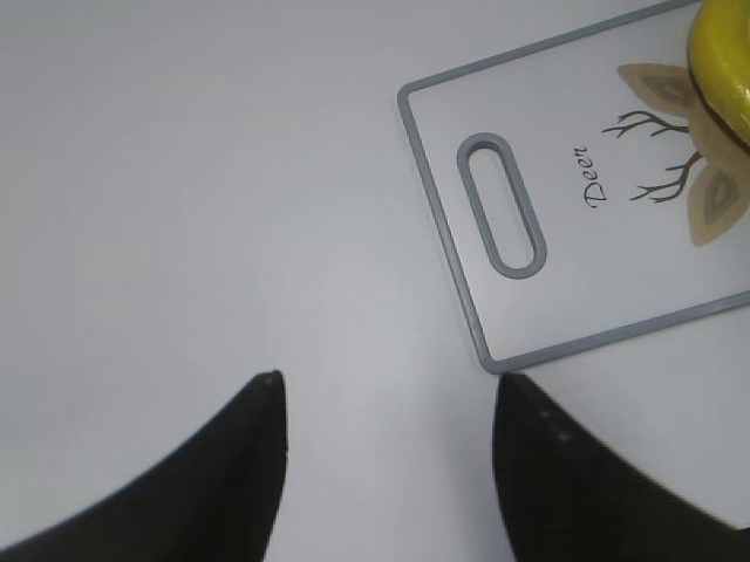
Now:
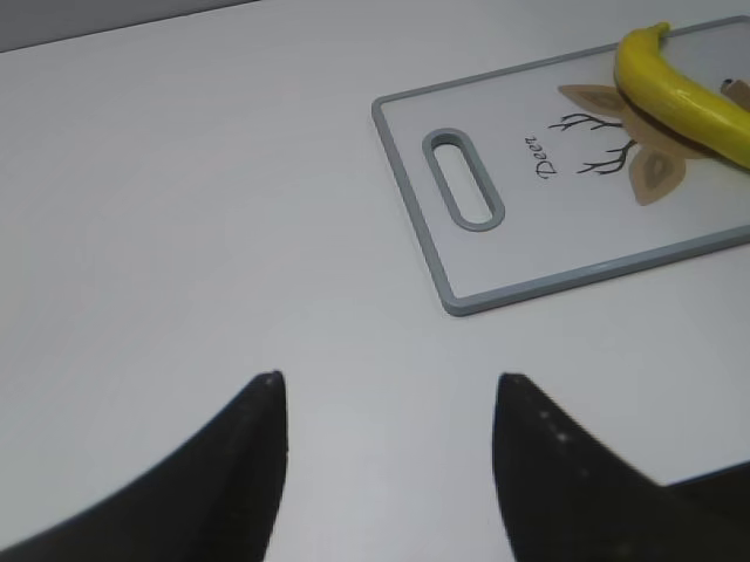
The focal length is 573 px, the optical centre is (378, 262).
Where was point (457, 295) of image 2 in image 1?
[494, 357]
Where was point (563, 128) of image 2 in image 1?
[619, 133]
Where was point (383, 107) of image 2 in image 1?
[411, 97]
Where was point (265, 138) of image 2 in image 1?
[283, 142]
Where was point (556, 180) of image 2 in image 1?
[605, 210]
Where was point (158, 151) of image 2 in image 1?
[170, 161]
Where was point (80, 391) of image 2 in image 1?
[151, 449]
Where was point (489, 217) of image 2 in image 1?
[529, 260]
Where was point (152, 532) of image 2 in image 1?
on the gripper
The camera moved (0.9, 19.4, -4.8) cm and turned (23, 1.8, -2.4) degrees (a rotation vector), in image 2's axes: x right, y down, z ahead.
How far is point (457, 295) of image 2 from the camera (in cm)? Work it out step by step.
Match in image 1: (494, 357)
Lens distortion: small
Corrected for the turn = (494, 357) rotated by (-23, -1.8, 2.4) degrees = (483, 630)
Disparity in y = 630 − 295 = 335 px
Pixels from centre = 630 − 262 = 368 px
Depth = (focal length × move down − pixels from centre × move ahead) / disparity = (573 × 19.4 − 368 × (-4.8)) / 335 = (11116.2 − (-1766.4)) / 335 = 12882.6 / 335 = 38.5 cm
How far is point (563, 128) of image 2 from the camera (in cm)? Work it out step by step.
Match in image 1: (619, 133)
Lens distortion: small
Corrected for the turn = (619, 133) rotated by (-23, -1.8, 2.4) degrees = (597, 376)
Disparity in y = 376 − 128 = 248 px
Pixels from centre = 376 − 262 = 114 px
Depth = (focal length × move down − pixels from centre × move ahead) / disparity = (573 × 19.4 − 114 × (-4.8)) / 248 = (11116.2 − (-547.2)) / 248 = 11663.4 / 248 = 47.0 cm
